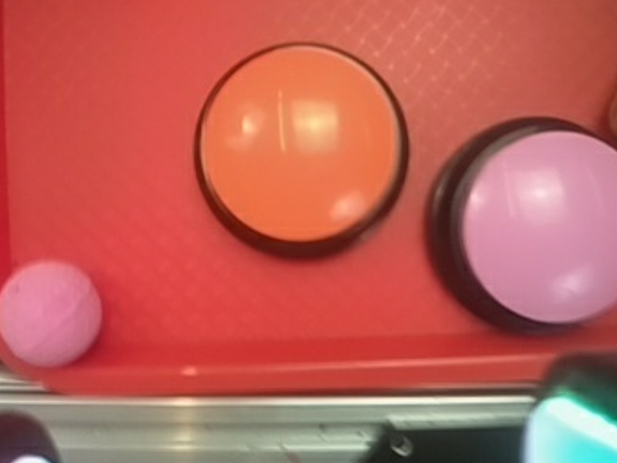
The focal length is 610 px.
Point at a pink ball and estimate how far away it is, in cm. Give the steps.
Location: (50, 315)
Edge pixels: (49, 260), (49, 366)
Size in the image = 366 - 260 = 106 px
Real size ≈ 4.3 cm
Depth = focal length · real size / size in the image = 610 · 4.3 / 106 = 24.7 cm
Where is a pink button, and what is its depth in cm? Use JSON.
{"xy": [555, 224], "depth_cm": 22.4}
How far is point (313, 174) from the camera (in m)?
0.229
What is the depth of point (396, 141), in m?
0.229
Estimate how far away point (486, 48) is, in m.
0.262
